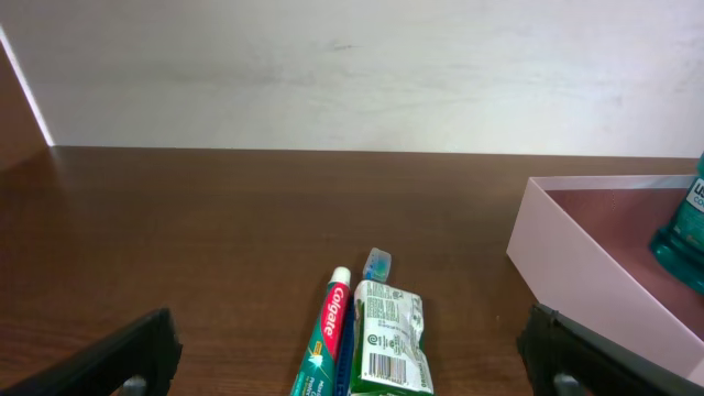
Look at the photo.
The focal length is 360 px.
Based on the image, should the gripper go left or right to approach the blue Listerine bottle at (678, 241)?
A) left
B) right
B
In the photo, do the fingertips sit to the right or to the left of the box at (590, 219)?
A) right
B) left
B
